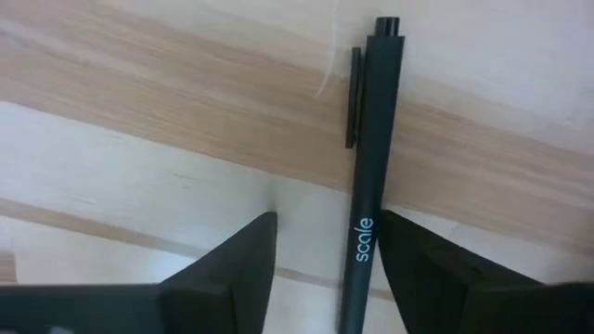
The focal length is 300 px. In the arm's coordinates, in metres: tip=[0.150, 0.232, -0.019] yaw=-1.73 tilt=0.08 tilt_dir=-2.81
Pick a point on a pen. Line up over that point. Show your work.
Pen: pixel (374, 77)
Where the gripper would land: (326, 220)
Offset right in the picture ≈ 0.008 m
Offset up in the picture ≈ 0.052 m
Picture right, in the arm's axes = (cos(yaw), sin(yaw)) = (cos(-1.73), sin(-1.73)) = (-0.159, -0.987)
Picture up, in the arm's axes = (-sin(yaw), cos(yaw)) = (0.987, -0.159)
Move = offset right × picture right + offset up × picture up = 0.008 × (-0.159, -0.987) + 0.052 × (0.987, -0.159) = (0.050, -0.016) m
Target = tip + move = (0.150, 0.232) + (0.050, -0.016) = (0.200, 0.216) m
Length of the move = √(0.050² + (-0.016)²) = 0.052 m
Lined up to begin with (within 0.02 m)? 0.052 ≥ 0.02, so no
